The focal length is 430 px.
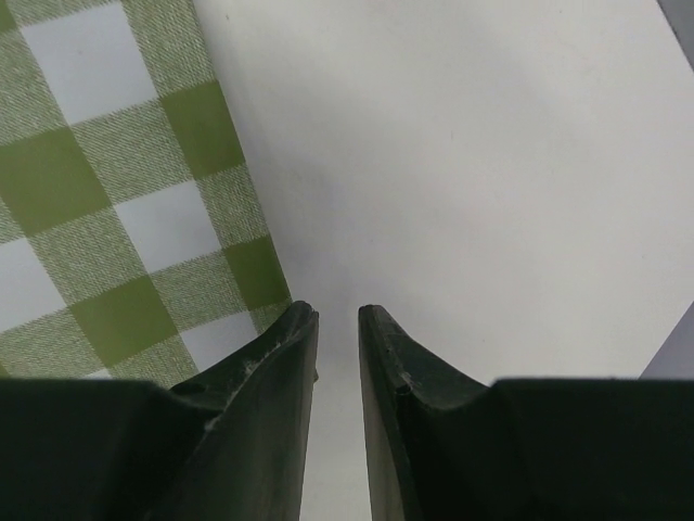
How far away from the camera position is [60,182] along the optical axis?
12.0cm

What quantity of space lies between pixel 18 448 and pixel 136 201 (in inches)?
4.42

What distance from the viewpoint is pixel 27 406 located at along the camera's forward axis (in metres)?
0.032

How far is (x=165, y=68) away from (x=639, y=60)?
0.684 feet

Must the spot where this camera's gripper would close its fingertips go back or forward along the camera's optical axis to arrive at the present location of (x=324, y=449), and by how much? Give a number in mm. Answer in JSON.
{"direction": "forward", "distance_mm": 54}

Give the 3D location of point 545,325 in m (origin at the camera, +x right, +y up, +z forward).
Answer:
(0.115, -0.036, 0.238)

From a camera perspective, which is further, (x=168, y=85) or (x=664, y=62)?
(x=664, y=62)

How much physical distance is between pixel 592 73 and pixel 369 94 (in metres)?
0.113

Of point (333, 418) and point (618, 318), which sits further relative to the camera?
point (618, 318)

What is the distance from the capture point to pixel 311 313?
0.131 m

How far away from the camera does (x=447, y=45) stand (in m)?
0.154

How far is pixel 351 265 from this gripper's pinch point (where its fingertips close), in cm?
2.8

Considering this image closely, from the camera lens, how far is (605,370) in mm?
282

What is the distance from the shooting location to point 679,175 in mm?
243

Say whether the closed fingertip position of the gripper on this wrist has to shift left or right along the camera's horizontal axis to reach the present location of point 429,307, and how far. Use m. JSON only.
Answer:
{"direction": "right", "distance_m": 0.043}

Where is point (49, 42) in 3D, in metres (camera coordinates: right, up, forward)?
(-0.075, 0.056, 0.108)

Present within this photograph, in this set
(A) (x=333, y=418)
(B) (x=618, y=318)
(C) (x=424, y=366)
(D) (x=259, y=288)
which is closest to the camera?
(C) (x=424, y=366)

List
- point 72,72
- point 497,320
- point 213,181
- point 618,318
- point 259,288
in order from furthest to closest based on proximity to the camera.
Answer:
point 618,318, point 497,320, point 259,288, point 213,181, point 72,72

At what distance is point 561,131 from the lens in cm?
19.2

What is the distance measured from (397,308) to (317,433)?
0.069m

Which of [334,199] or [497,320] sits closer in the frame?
[334,199]

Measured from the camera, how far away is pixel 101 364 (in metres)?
0.145

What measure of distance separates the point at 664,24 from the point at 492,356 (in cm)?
18.0

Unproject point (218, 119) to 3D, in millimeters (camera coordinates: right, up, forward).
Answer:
(-38, 43, 131)

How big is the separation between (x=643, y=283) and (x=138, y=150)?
291 millimetres

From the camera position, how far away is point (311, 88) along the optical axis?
0.458 feet

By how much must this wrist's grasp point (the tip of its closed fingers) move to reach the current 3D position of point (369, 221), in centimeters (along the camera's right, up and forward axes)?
(1.3, 3.4, 1.8)
